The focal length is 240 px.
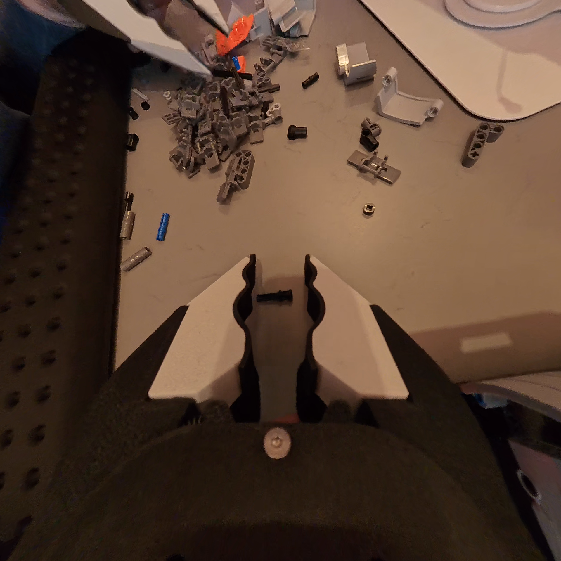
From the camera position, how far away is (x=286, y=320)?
15.3cm

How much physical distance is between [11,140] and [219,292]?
0.275 m

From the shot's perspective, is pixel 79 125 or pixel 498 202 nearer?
pixel 498 202

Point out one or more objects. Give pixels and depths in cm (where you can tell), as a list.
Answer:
- grey ring (369, 209)
- small black pin (274, 296): 15.4 cm
- grey beam (481, 144): 15.6 cm
- blue pin (162, 226): 18.7 cm
- black studded mat (60, 212): 18.7 cm

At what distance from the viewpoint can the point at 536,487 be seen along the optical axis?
73 millimetres

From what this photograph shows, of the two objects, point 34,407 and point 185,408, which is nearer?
point 185,408

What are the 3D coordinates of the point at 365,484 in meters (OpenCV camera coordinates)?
(0.016, 0.038, 0.044)

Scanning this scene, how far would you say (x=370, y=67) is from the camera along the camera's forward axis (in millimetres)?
179

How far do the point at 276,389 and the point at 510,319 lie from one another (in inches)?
5.44

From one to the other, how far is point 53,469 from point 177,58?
308 millimetres

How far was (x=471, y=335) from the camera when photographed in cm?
13.2

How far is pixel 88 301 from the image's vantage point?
0.164m

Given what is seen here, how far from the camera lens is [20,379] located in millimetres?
150

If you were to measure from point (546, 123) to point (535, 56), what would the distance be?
0.058 meters

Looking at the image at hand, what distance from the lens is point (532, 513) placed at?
0.080 meters

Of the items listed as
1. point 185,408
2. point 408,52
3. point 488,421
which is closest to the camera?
point 185,408

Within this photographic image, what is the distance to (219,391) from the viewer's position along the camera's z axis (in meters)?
0.066

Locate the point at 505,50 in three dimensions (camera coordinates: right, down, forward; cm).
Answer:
(17.0, -17.4, 17.8)
